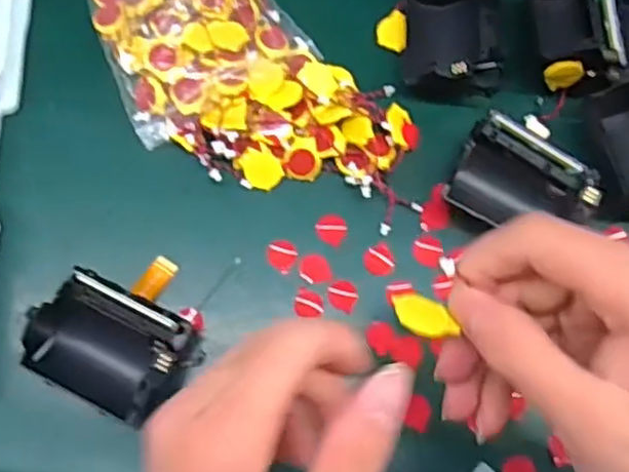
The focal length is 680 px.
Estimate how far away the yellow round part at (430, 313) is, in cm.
25.0
